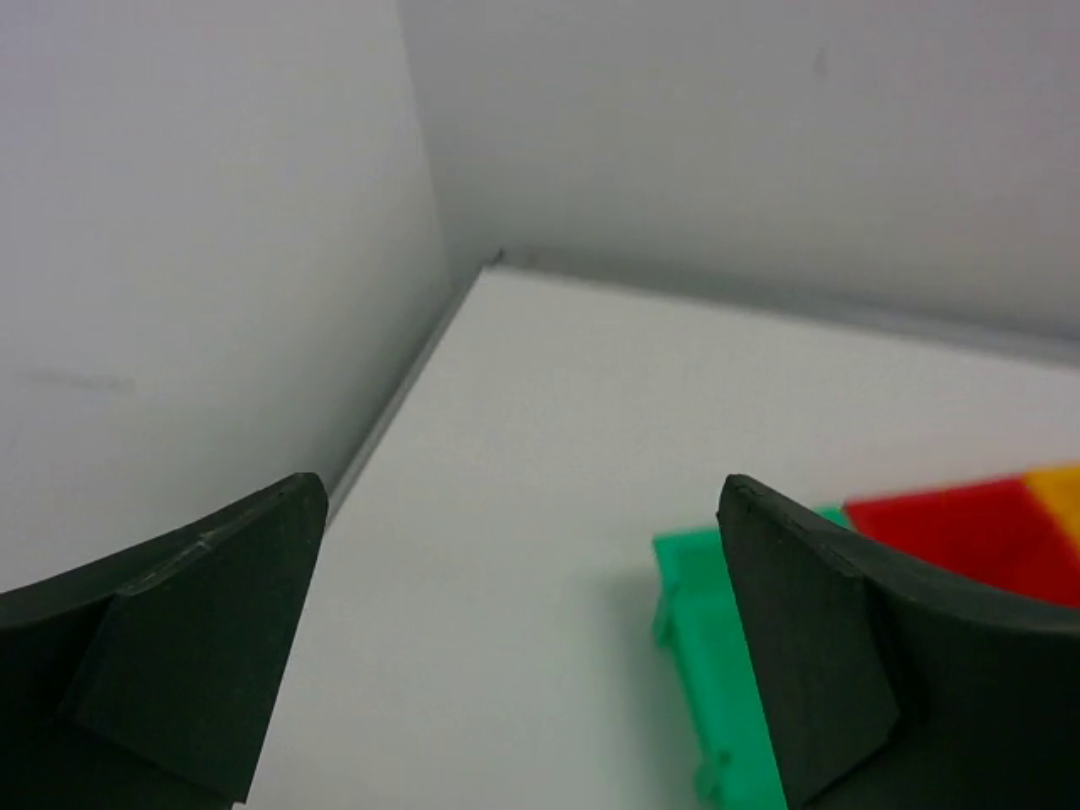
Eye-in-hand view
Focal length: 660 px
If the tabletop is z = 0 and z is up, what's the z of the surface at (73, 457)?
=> 5.2 in.
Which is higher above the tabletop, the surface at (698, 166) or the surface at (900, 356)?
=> The surface at (698, 166).
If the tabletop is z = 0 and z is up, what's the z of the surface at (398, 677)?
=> 0.0 in.
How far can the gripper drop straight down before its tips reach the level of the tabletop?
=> 11.6 in.
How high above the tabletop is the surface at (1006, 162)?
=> 6.1 in.
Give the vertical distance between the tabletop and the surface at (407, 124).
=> 5.7 in.
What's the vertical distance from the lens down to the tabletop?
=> 16.4 in.
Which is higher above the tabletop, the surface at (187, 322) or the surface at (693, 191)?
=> The surface at (187, 322).
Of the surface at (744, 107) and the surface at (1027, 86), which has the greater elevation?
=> The surface at (1027, 86).
